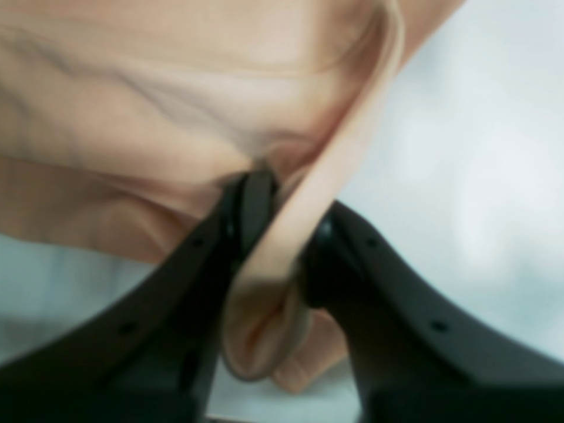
Input: Distance of the T-shirt seen at [86, 88] from the lens in inches?
Output: 4.8 inches
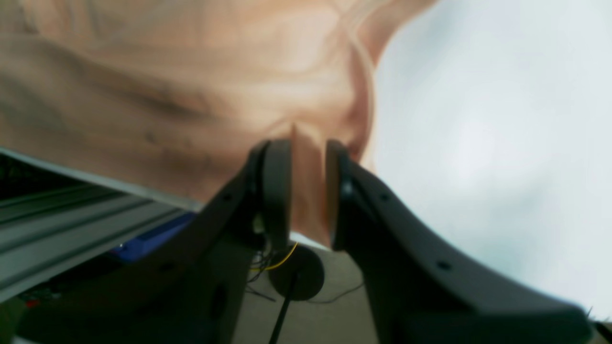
Input: Distance of the table seen at [477, 119] from the lens in inches?
Output: 6.0 inches
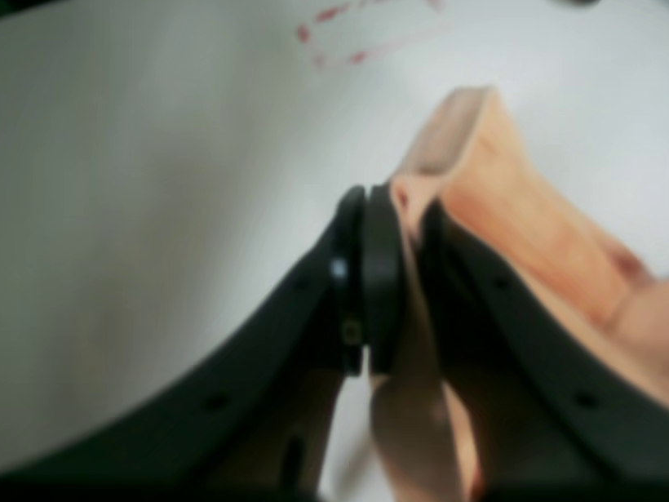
Input: Distance of pixel [19, 236] from the lens in inches?
Output: 17.0 inches
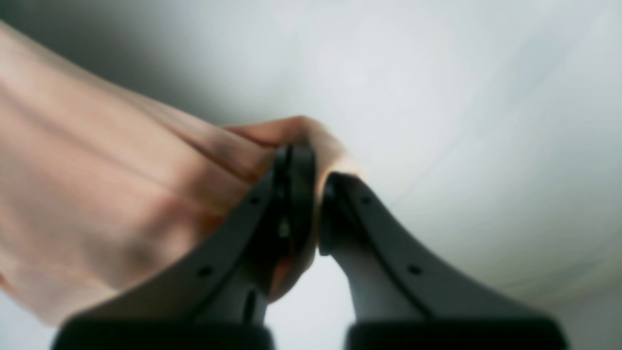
Input: Distance of pixel [442, 307] from the lens in inches?
Output: 1.9 inches
